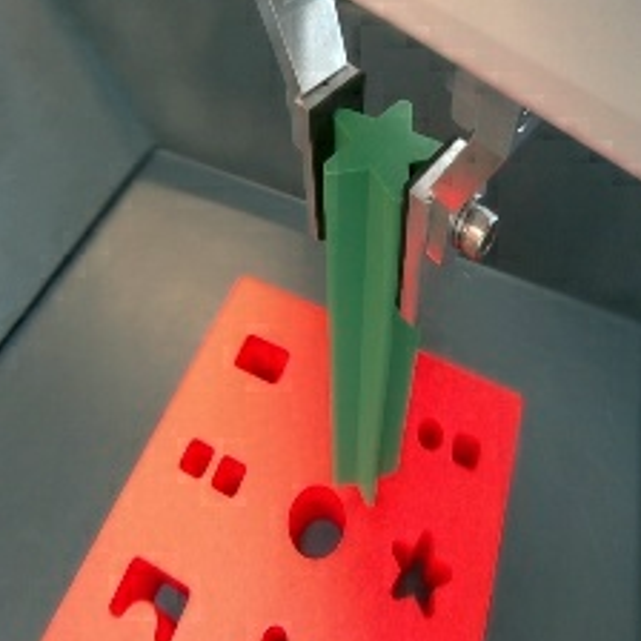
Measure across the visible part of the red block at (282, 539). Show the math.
Actual span ≈ 22.8 cm
Opposite edges: (132, 474), (484, 626)
Span in the image = sqrt((484 - 132)^2 + (626 - 474)^2) = 383 px
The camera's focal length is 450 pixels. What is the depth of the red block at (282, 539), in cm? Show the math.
Depth = focal length * actual span / span in the image = 450 * 22.8 / 383 = 26.8 cm
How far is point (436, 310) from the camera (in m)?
0.413
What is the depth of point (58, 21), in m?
0.444
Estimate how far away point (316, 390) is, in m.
0.317
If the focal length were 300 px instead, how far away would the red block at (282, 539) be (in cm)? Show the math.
Depth = focal length * actual span / span in the image = 300 * 22.8 / 383 = 17.9 cm
